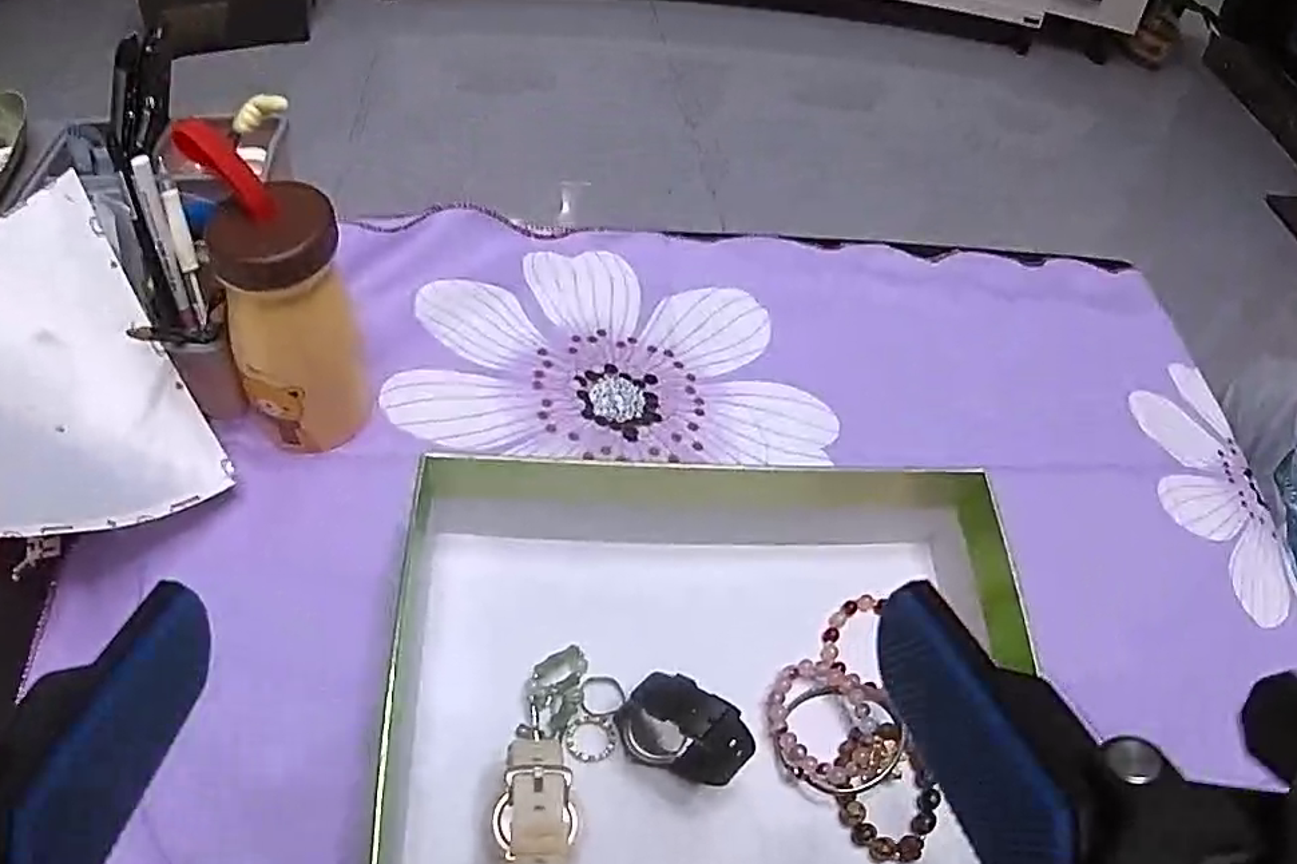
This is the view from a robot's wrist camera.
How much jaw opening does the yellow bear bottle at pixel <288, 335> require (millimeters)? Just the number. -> 64
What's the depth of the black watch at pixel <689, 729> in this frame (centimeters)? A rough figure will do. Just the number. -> 29
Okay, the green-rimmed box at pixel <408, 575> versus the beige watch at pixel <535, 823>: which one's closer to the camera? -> beige watch
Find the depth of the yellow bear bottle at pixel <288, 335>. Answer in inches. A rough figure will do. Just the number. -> 15
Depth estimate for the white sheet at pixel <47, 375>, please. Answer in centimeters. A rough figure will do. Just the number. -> 38
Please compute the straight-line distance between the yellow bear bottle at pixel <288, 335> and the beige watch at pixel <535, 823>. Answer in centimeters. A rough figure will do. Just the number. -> 25
